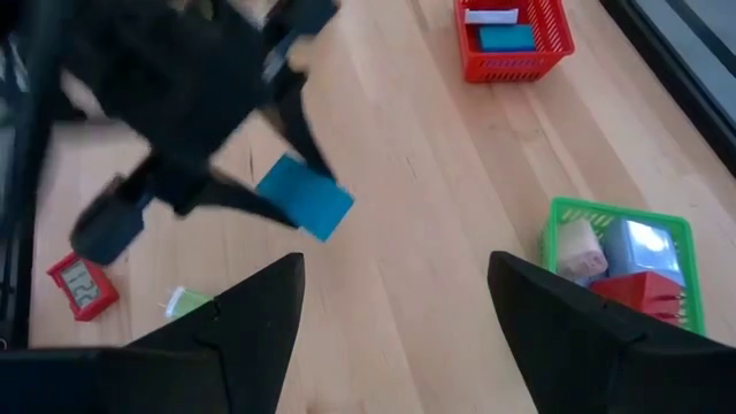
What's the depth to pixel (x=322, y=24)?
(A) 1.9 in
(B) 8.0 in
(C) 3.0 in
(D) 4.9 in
B
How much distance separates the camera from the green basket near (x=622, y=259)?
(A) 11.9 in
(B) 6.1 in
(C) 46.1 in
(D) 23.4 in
A
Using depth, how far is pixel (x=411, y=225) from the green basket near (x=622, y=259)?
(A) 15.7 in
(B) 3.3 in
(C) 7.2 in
C
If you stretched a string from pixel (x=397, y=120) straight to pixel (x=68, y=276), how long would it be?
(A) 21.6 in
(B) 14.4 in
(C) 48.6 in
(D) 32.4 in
B
